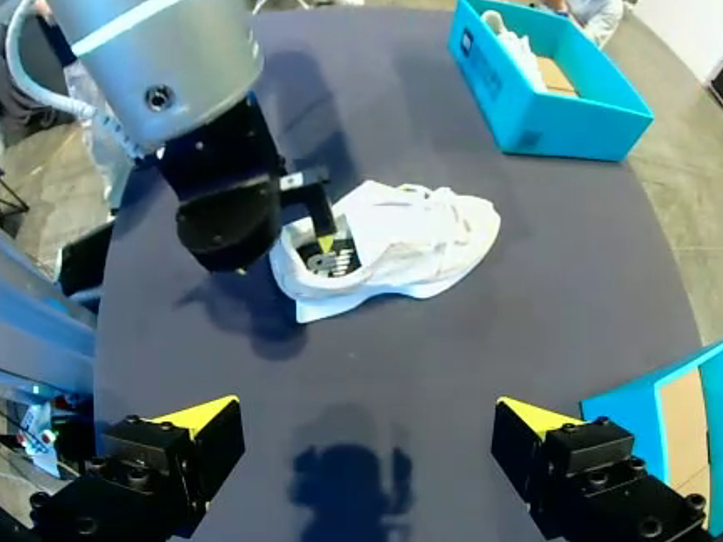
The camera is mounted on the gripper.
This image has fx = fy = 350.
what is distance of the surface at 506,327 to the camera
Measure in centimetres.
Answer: around 41.8 cm
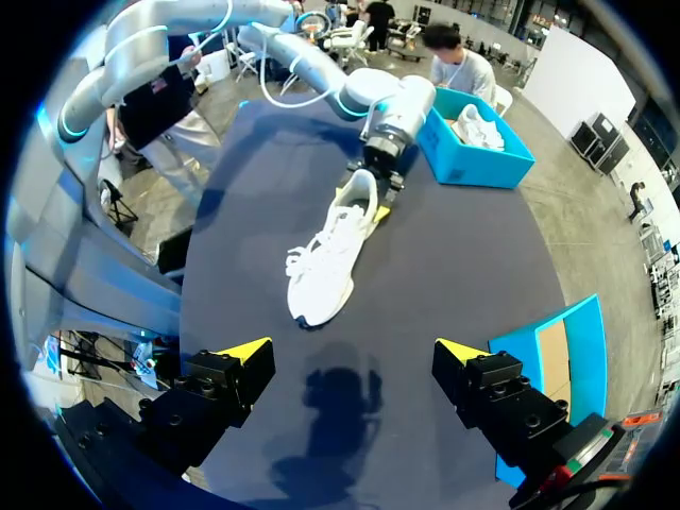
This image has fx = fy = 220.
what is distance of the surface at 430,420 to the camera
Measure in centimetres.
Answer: around 32.2 cm
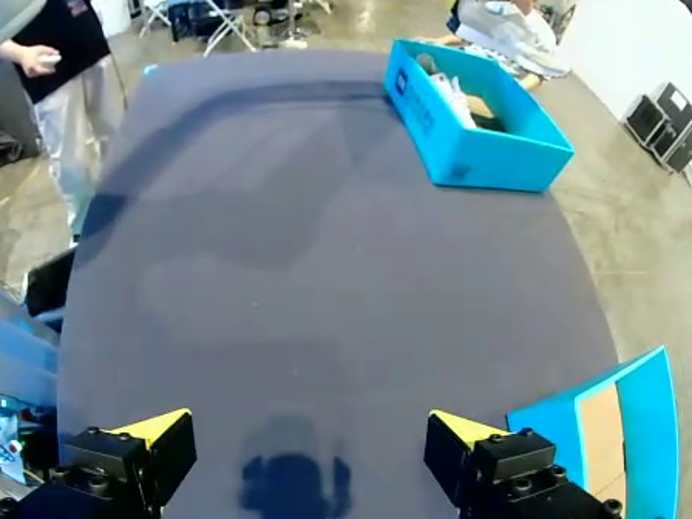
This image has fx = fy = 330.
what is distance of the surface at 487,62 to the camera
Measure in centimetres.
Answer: around 69.5 cm
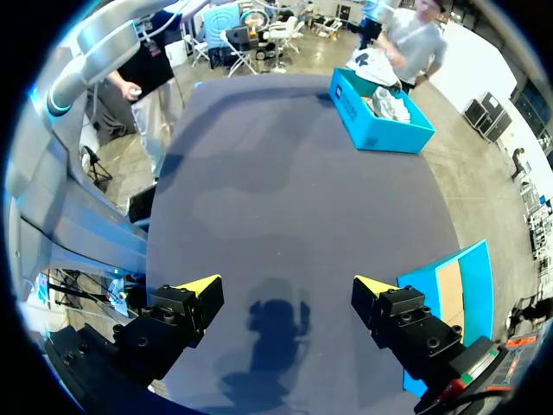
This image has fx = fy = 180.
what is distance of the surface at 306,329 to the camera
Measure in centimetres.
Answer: around 33.4 cm
